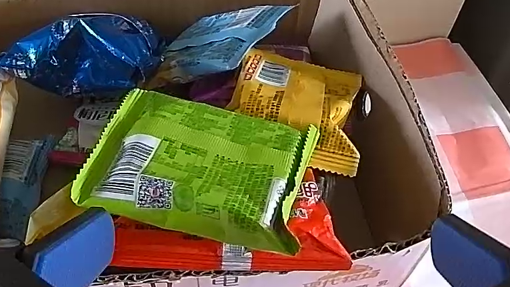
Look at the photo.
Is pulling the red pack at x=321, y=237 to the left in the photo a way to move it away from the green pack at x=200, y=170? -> No
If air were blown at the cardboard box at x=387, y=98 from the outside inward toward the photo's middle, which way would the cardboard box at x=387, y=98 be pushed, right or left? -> Left
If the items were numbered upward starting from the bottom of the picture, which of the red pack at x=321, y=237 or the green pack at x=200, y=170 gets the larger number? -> The green pack
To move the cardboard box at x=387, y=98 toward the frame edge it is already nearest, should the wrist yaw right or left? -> Left
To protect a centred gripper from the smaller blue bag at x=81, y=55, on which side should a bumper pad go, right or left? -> Left
